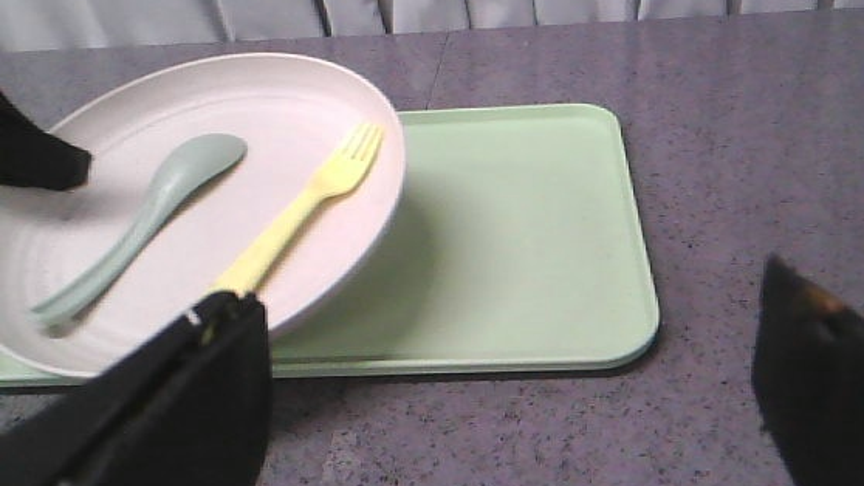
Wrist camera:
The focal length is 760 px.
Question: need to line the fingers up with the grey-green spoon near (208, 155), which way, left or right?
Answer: left

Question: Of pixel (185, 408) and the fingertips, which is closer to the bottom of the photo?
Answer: Pixel (185, 408).

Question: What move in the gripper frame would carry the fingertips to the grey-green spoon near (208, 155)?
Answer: Left: 171 mm, down: 101 mm, forward: 317 mm.

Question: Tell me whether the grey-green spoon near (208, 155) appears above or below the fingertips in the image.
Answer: Above.

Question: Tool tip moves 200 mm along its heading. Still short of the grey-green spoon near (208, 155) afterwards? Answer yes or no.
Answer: Yes.

